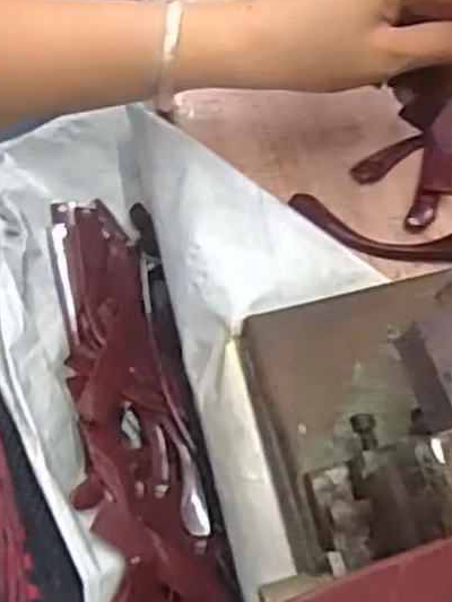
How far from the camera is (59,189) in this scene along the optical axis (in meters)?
0.604

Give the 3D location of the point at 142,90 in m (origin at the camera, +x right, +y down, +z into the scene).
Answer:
(-0.042, -0.108, 0.412)

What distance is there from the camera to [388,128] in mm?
465

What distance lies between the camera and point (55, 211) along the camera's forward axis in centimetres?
59.1

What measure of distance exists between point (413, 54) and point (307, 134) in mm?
98

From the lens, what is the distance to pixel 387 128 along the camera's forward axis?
0.465 metres

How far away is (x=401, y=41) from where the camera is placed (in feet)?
1.235

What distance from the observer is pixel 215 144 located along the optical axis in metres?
0.457

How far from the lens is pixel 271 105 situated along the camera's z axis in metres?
0.469

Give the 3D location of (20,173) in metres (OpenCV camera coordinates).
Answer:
(-0.154, -0.095, 0.602)

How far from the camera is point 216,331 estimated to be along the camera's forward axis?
17.10 inches

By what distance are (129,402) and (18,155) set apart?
0.214m

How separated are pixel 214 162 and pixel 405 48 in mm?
120

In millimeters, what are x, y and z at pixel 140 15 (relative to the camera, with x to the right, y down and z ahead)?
(-40, -136, 373)

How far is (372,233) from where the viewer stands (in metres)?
0.447

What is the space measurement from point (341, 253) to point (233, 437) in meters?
0.107
